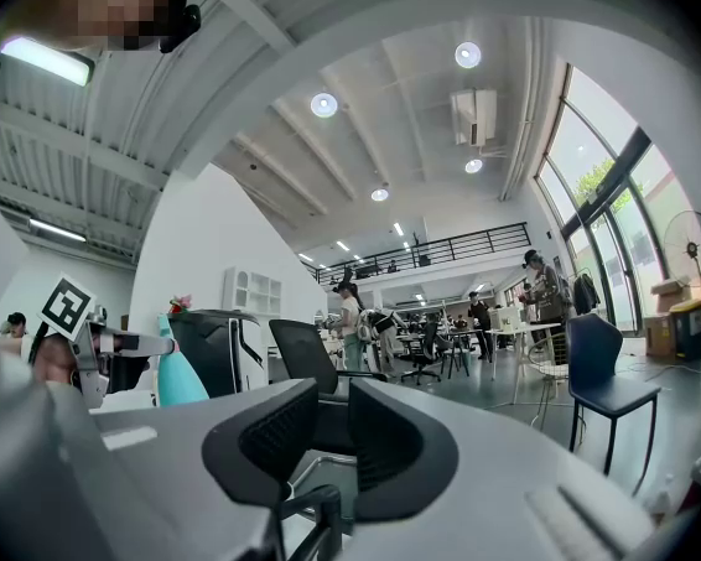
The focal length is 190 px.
### How far does the camera sit from point <235, 276>? Reply in plain English.
It's 7.7ft away.

### What depth would a depth sensor at the camera report for the teal bottle @ <177, 379>? Reply in plain English.
The depth is 0.6ft.

### Can you tell me which is farther away, point <494, 195> or point <300, 311>? Reply in plain English.
Point <494, 195> sits farther back.

### Which one is closer to the lens, point <212, 254> or point <292, 157>, in this image? Reply in plain English.
That would be point <212, 254>.

### What is the distance between the camera and point <290, 352>? Reply in plain English.
About 2.7ft from the camera.

### What's the depth to point <468, 370>? Reply in plain English.
Roughly 9.0ft from the viewpoint.

